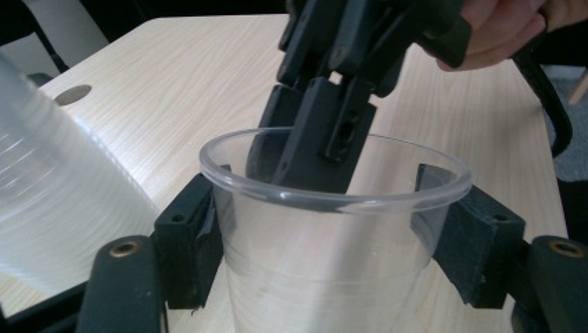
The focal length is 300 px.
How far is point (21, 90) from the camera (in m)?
0.12
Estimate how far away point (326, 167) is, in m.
0.10
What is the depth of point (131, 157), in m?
0.28
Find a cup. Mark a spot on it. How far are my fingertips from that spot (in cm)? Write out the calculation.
Where the fingertips would meet: at (321, 183), depth ~ 11.2 cm
Cup: at (329, 251), depth ~ 6.3 cm
Ahead = object depth - fingertip depth = 6.3 - 11.2 = -4.9 cm
Right of the fingertips ~ -0.3 cm
Down from the fingertips ~ 1.1 cm
Total distance = sqrt(ahead**2 + right**2 + down**2) = sqrt((-4.9)**2 + (-0.3)**2 + 1.1**2) = 5.0 cm
